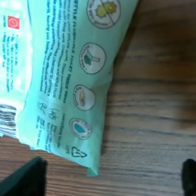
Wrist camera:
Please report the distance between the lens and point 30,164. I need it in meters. 0.087 m
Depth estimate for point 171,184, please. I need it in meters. 0.124 m
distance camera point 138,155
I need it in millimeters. 124 mm
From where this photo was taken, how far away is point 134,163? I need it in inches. 5.0 in
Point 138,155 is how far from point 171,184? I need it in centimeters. 2.9 cm
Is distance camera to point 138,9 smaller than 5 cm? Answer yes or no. no
